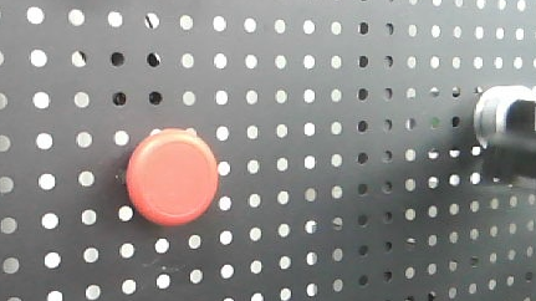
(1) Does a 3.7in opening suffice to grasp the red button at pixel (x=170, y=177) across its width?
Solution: Yes
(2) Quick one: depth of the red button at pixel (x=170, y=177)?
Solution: 249mm
